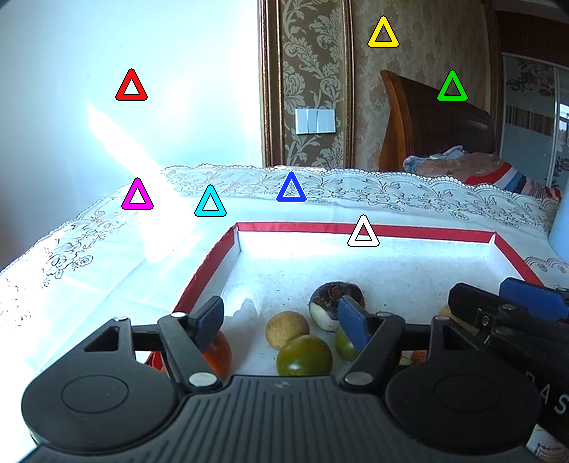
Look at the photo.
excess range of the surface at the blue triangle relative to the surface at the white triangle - 9 inches.
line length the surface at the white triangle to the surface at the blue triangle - 10 inches.
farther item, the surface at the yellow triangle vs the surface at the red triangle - The surface at the yellow triangle.
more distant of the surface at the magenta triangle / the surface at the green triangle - The surface at the green triangle.
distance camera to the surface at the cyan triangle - 17 inches.
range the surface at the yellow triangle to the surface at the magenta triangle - 49 inches.
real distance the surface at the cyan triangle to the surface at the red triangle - 21 inches.
